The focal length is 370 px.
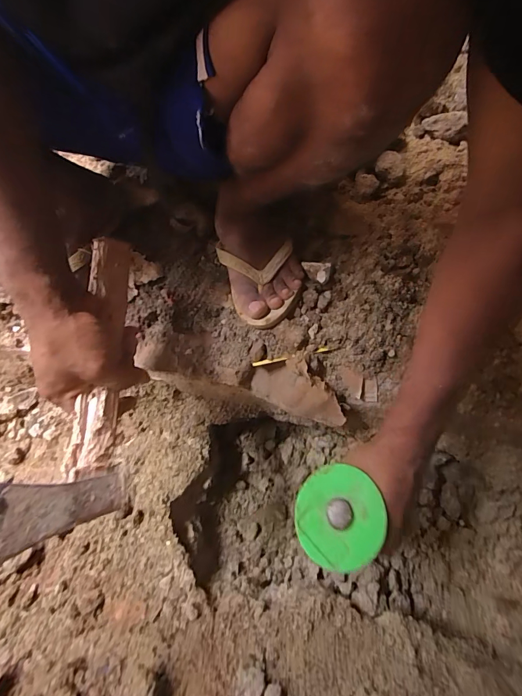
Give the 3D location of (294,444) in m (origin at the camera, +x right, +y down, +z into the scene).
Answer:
(0.061, 0.147, 0.641)

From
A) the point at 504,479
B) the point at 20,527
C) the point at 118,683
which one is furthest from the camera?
the point at 504,479

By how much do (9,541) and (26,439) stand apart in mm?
296

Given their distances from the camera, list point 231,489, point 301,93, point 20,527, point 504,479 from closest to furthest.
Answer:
1. point 301,93
2. point 20,527
3. point 504,479
4. point 231,489

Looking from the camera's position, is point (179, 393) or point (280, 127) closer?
point (280, 127)

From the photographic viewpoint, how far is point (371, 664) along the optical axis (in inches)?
18.27

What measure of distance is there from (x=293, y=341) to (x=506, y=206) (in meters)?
0.28

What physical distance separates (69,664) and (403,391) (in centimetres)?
43.6

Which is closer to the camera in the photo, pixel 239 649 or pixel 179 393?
pixel 239 649

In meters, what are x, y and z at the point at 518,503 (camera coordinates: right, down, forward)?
(0.423, 0.244, 0.606)

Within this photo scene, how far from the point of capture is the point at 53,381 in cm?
36.1

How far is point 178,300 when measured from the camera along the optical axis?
1.704ft

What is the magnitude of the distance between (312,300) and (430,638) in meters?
0.44

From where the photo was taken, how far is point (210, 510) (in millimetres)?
630

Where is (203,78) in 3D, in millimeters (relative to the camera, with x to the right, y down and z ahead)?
(-42, -196, 239)

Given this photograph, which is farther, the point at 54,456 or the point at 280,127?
the point at 54,456

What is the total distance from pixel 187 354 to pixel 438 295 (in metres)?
0.32

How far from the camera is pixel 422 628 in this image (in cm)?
51.7

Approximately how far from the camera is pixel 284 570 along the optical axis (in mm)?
592

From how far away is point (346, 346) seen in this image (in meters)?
0.47

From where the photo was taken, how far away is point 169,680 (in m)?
0.45

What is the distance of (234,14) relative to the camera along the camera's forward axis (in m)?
0.18

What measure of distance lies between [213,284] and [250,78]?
320 mm
